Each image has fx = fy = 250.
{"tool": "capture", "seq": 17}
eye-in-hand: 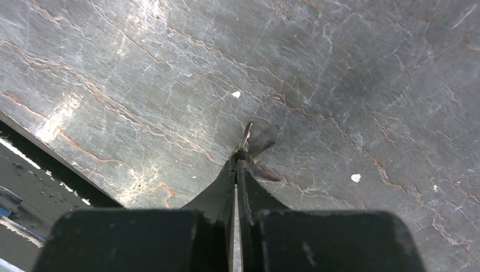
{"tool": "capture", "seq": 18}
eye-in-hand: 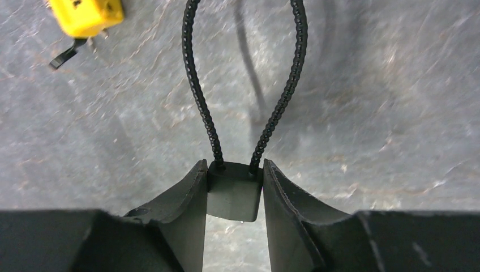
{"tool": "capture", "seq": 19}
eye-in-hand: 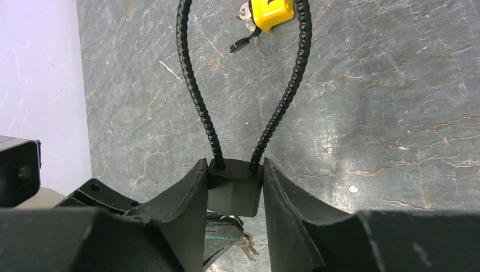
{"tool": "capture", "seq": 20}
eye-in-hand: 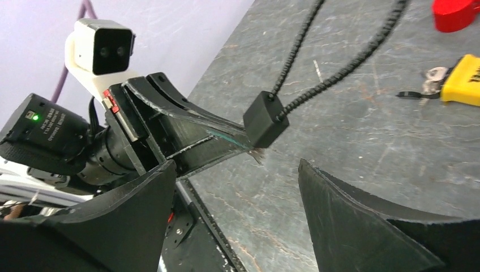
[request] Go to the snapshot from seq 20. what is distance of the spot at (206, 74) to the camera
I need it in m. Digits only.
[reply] 0.687
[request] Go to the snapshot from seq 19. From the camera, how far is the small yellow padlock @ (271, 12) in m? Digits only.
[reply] 0.235
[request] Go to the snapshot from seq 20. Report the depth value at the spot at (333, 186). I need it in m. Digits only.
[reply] 0.099
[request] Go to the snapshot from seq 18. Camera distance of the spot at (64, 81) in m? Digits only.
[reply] 0.238
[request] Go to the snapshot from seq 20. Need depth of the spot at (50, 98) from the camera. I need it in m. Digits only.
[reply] 0.596
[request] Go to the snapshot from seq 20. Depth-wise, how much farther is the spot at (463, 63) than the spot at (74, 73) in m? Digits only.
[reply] 0.040
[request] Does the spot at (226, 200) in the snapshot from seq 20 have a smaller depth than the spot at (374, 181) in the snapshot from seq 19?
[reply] no
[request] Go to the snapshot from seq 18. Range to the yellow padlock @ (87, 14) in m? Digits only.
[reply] 0.157
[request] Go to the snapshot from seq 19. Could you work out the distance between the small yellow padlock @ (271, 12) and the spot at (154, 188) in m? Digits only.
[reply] 0.348
